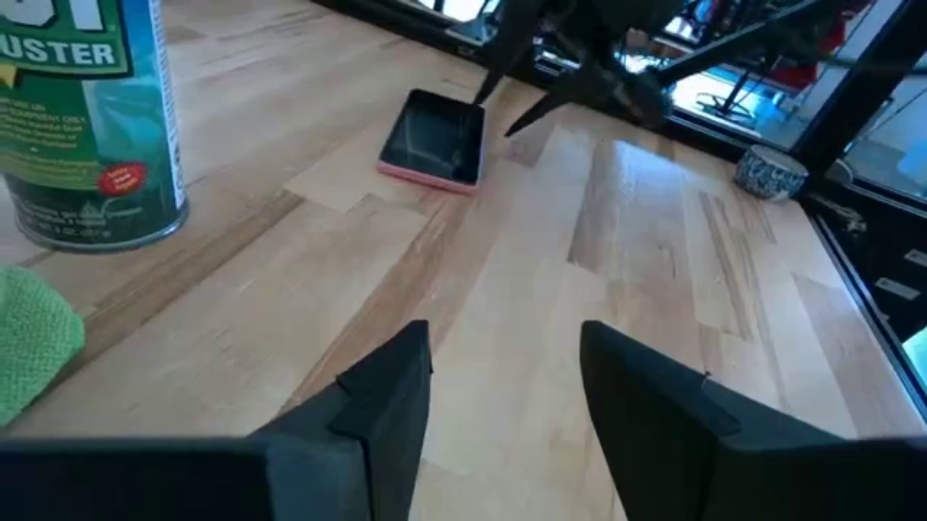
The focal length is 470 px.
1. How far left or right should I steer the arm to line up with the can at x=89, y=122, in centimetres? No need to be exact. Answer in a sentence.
Lining my fingers up with the can at x=89, y=122 takes a sideways move of 16 cm left.
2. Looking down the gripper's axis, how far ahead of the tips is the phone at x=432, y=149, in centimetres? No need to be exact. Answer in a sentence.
Depth-wise, along the approach, the phone at x=432, y=149 lies in front of the fingers by 27 cm.
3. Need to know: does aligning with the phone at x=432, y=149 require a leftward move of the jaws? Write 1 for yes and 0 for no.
1
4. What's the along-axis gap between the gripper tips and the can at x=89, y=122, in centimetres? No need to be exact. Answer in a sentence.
Depth-wise, along the approach, the can at x=89, y=122 lies in front of the fingers by 9 cm.
